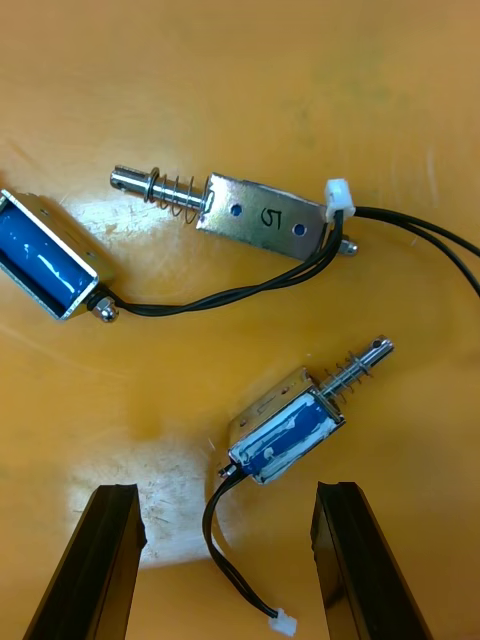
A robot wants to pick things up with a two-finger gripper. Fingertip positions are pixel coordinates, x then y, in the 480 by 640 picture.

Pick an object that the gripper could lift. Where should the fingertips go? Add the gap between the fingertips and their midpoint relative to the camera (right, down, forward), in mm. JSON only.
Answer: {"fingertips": [[237, 373], [320, 462]], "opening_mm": 39, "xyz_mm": [15, 32, 115]}

